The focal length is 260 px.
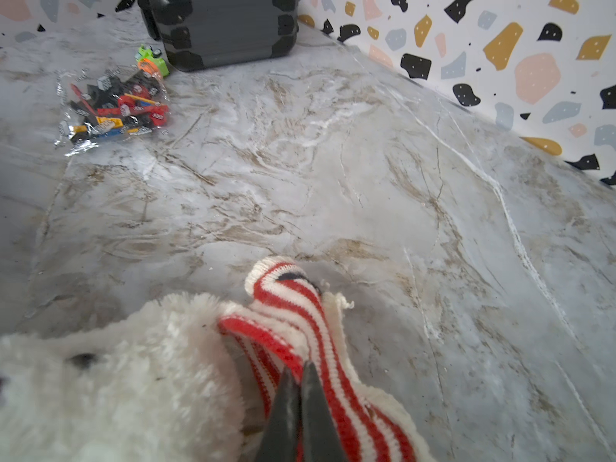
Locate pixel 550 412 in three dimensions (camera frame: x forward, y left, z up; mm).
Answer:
(225, -202, -142)

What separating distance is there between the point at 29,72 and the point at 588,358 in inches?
29.99

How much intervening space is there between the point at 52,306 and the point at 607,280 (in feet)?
1.83

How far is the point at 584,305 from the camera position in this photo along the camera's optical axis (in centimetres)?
27.8

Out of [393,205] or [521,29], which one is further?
[521,29]

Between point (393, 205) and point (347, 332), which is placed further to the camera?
point (393, 205)

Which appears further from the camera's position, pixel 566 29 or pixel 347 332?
pixel 566 29

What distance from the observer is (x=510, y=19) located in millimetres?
370

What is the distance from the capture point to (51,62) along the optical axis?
0.39 meters

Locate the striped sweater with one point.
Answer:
(295,320)

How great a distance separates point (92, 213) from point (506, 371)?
42.8cm

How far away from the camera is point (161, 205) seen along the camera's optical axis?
0.28 metres

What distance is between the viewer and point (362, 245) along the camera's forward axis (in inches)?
11.22

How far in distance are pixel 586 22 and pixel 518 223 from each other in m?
0.25

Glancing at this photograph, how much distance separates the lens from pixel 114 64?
1.307 feet

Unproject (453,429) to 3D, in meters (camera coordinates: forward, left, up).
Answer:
(0.212, -0.115, -0.148)

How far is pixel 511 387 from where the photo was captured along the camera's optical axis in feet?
0.76

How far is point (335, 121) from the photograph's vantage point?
382mm
